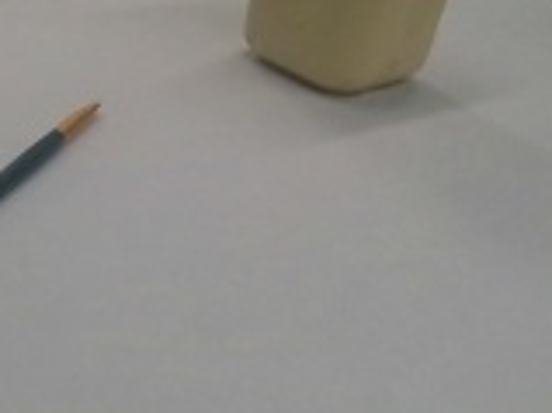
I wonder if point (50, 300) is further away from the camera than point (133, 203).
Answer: No
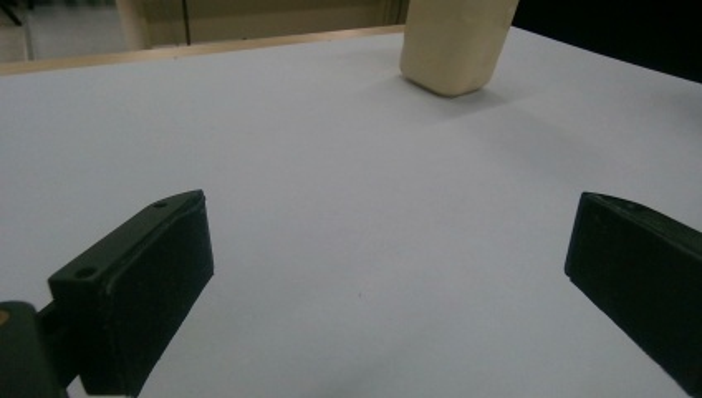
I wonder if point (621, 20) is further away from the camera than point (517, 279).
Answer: Yes
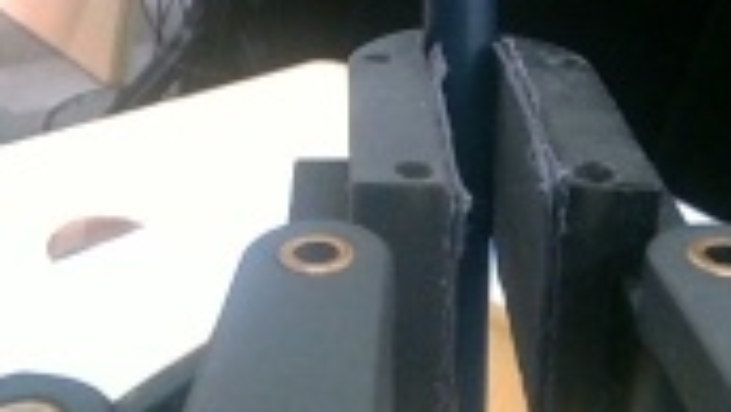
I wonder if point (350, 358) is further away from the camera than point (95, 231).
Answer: No
